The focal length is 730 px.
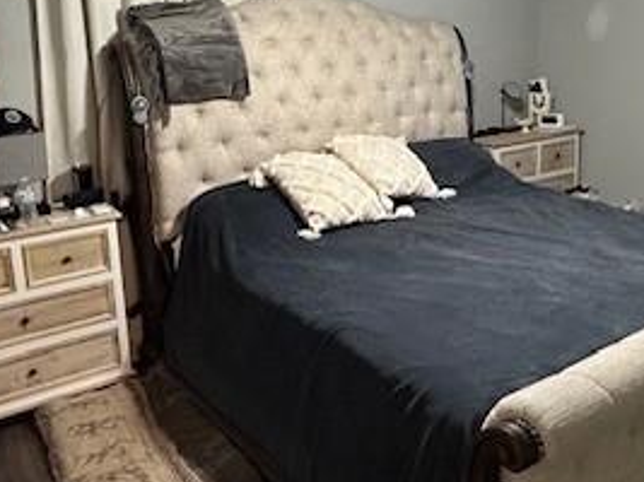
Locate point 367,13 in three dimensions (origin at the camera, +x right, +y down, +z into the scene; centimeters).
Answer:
(25, -122, 377)

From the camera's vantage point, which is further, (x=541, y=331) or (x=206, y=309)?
(x=206, y=309)

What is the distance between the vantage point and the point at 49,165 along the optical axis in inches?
130

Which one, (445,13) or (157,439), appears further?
(445,13)

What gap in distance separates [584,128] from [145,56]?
2893 millimetres

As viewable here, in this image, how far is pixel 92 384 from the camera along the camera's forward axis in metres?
3.25

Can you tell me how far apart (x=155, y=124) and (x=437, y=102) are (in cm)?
163

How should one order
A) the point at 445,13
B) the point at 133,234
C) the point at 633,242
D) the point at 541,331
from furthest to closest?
the point at 445,13
the point at 133,234
the point at 633,242
the point at 541,331

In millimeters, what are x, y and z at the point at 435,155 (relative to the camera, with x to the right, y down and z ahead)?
(599, -455, 3733)

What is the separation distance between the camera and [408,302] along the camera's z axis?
237cm

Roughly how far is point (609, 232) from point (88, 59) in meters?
2.37

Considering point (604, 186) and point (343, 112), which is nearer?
point (343, 112)

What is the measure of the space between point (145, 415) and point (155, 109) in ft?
4.06

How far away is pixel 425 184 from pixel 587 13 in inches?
74.7

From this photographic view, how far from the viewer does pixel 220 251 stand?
2.90 metres

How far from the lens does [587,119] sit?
460 cm

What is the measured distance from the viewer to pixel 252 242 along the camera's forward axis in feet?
9.56

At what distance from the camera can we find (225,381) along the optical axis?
2762mm

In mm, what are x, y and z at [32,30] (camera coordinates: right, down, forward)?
(-1222, -914, 3166)

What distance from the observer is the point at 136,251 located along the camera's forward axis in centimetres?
347

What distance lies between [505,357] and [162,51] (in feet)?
6.42

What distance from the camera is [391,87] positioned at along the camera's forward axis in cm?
382

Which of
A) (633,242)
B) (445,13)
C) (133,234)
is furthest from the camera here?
(445,13)
